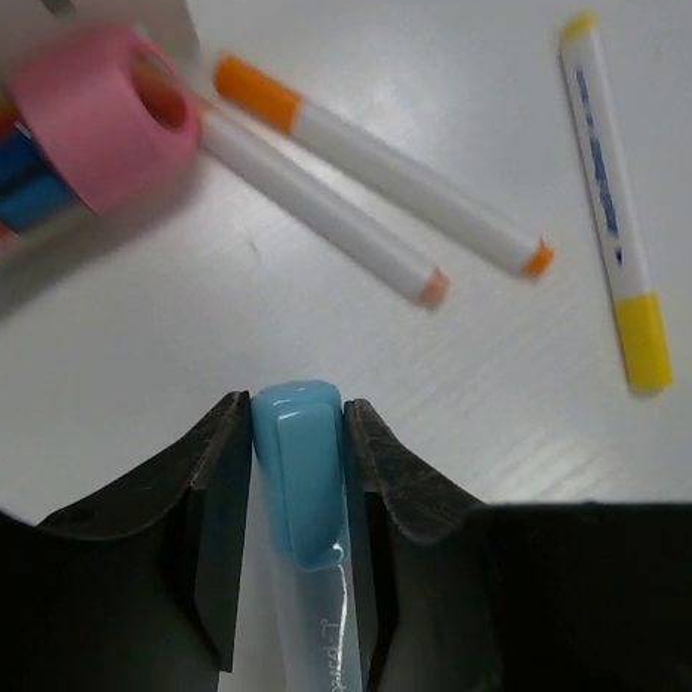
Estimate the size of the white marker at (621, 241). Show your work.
Real span ~ 12.3 cm
Opposite edges: (575, 18), (653, 389)
Span in pixels = sqrt((653 - 575)**2 + (389 - 18)**2) = 379 px
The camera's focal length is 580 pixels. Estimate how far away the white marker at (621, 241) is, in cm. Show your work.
Depth = focal length * real span / span in pixels = 580 * 12.3 / 379 = 18.8 cm
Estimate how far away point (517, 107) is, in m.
0.19
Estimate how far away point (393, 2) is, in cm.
19.2
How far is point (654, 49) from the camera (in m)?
0.19
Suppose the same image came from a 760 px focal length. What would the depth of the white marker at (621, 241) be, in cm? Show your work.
Depth = focal length * real span / span in pixels = 760 * 12.3 / 379 = 24.7 cm
